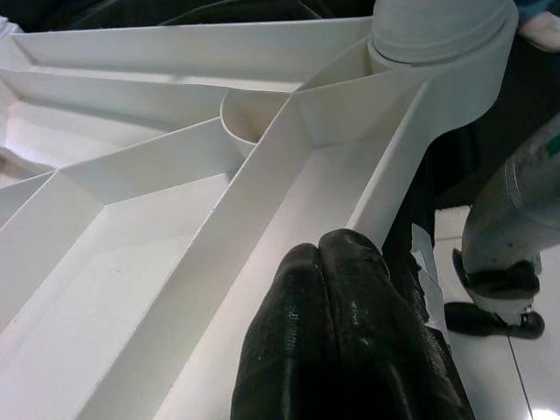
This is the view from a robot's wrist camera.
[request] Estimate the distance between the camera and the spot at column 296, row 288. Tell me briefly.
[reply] I'd estimate 0.059 m.
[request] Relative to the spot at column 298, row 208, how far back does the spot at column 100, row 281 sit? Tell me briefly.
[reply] It's 0.037 m deeper.
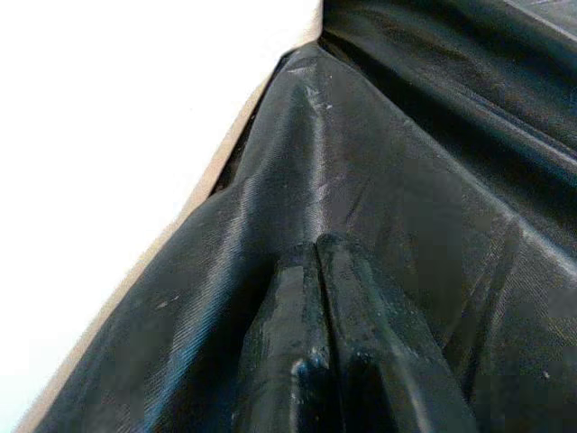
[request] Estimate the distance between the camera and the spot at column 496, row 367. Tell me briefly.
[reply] I'd estimate 0.079 m.
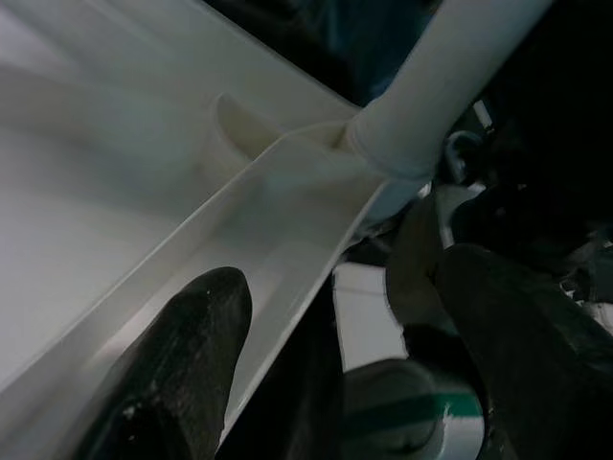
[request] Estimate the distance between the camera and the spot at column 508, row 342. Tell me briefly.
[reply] I'd estimate 0.074 m.
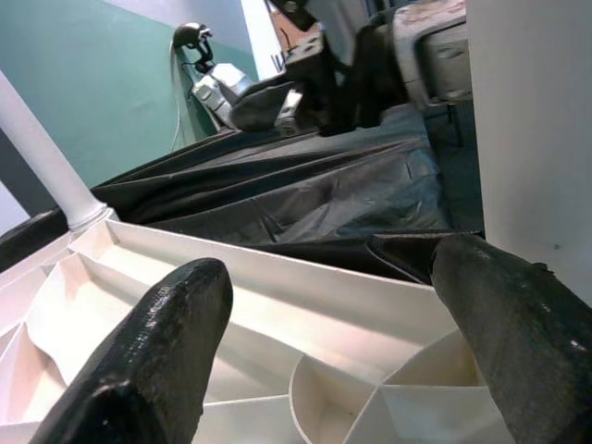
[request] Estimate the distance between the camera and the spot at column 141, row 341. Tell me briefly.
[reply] I'd estimate 0.063 m.
